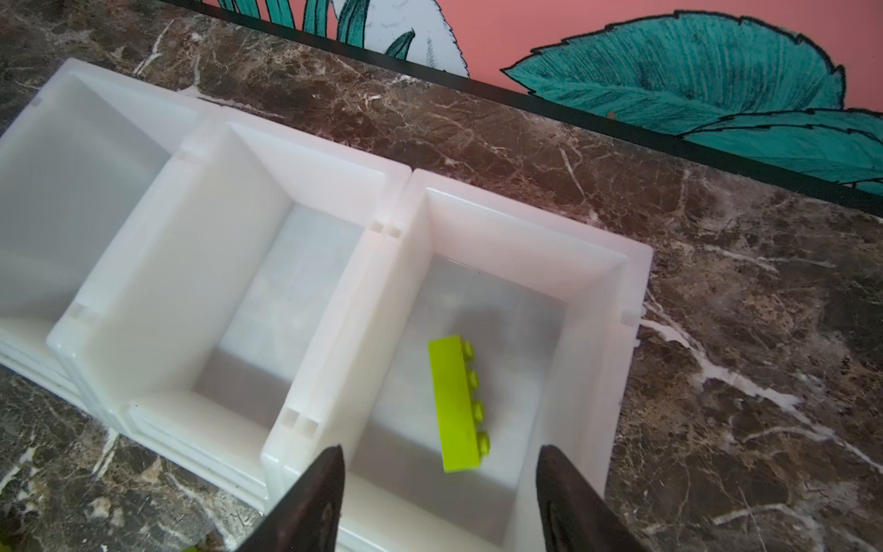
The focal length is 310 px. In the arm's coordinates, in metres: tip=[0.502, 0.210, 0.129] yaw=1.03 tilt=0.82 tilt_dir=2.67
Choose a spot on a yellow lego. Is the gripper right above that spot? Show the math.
Yellow lego: pixel (458, 411)
Where the gripper would land: (445, 438)
Error right in the picture ≈ 0.008 m
Error up in the picture ≈ 0.013 m
Picture right, in the arm's axes = (cos(yaw), sin(yaw)) = (cos(1.03), sin(1.03)) = (0.515, 0.857)
Picture up, in the arm's axes = (-sin(yaw), cos(yaw)) = (-0.857, 0.515)
Move = error right · picture right + error up · picture up = 0.008 · (0.515, 0.857) + 0.013 · (-0.857, 0.515) = (-0.007, 0.014) m
Target = tip + move = (0.502, 0.210) + (-0.007, 0.014) = (0.495, 0.224) m
Length of the move = √((-0.007)² + 0.014²) = 0.016 m
Lined up (within 0.02 m)? 0.016 < 0.02, so yes
